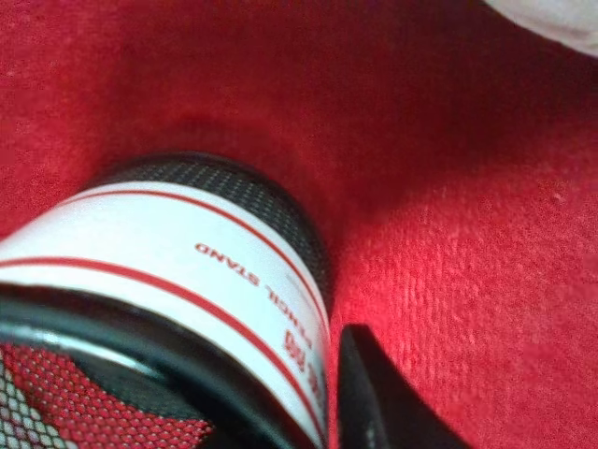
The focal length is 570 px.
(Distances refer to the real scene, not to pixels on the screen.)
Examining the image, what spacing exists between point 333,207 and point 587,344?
0.289ft

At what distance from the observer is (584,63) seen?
153 millimetres

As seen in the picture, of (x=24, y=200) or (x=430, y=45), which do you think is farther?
(x=24, y=200)

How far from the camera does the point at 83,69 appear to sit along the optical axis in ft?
0.535

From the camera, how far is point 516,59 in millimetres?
154

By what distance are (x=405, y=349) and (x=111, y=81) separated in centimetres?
12.0

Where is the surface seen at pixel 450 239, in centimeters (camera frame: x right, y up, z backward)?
(4.5, -0.5, -16.9)

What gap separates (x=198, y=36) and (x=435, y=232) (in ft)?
0.288

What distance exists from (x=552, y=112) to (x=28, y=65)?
147mm

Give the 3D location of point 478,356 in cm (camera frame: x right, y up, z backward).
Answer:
(5.7, -4.2, -17.9)

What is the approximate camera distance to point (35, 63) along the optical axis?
16.4 cm

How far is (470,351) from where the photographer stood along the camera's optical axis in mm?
179

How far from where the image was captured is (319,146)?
16.5 cm

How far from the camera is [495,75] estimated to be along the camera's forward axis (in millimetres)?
155

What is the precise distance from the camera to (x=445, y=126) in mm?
160

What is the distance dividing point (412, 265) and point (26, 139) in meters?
0.121

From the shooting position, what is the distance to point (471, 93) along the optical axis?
0.157 metres

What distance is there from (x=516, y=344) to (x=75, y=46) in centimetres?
15.7

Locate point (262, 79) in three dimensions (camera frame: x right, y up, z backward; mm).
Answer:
(-10, 40, -160)

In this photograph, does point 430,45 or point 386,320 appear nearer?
point 430,45
